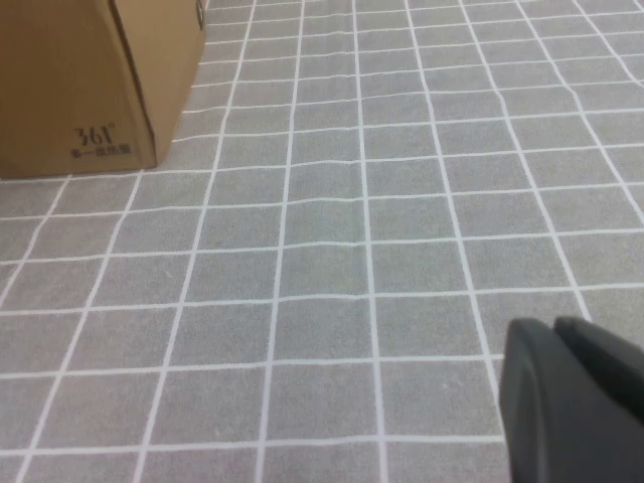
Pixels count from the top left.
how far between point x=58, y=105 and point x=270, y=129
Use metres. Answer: 0.137 metres
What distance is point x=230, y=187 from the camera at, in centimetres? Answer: 38.0 centimetres
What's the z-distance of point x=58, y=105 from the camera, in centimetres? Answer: 36.8 centimetres
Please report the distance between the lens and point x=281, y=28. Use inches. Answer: 21.8 inches
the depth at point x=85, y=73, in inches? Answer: 14.0 inches
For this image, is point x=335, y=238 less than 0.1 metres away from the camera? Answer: no
